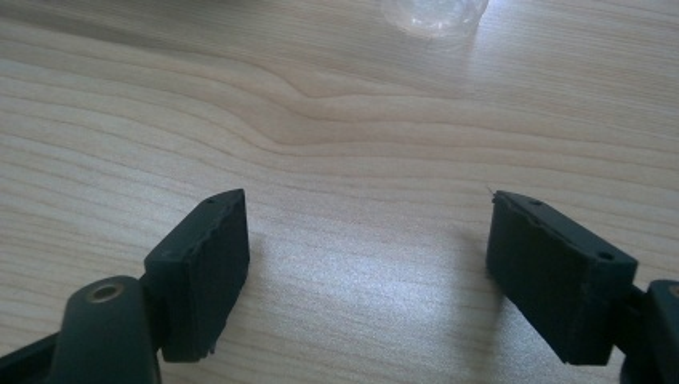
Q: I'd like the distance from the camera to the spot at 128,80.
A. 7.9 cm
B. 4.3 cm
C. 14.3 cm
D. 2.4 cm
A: C.
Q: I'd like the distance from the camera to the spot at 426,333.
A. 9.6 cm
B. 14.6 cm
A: A.
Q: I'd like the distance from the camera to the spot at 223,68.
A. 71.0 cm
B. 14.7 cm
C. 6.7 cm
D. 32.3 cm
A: B.
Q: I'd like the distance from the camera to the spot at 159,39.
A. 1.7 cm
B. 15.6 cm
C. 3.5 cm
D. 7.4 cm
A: B.
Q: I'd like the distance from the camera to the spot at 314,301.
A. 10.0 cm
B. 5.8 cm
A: A.
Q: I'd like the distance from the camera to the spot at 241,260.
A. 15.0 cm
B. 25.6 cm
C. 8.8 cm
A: C.
